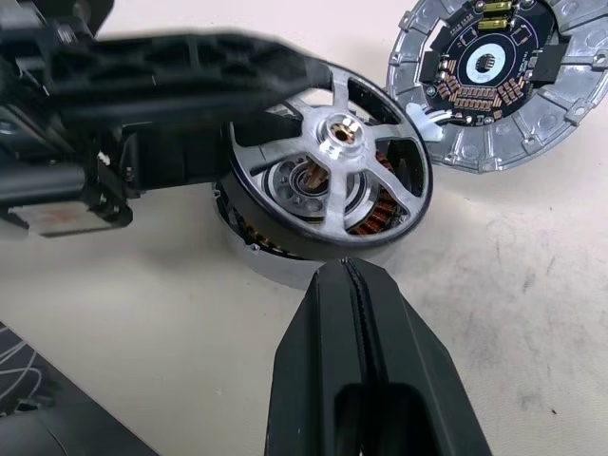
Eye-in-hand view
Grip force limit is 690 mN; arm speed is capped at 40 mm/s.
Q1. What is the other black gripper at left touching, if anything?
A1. It seems to be at the spoked metal rotor.

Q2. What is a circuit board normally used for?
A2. It holds and connects electronic components.

Q3. how far away is the spoked rotor located at [385, 203] from the camera in this shot
A3. 0.139 m

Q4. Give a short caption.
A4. Parts of a disassembled electric motor and a round circuit board lie on a white table near black gripper fingers.

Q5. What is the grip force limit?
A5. 690 mN

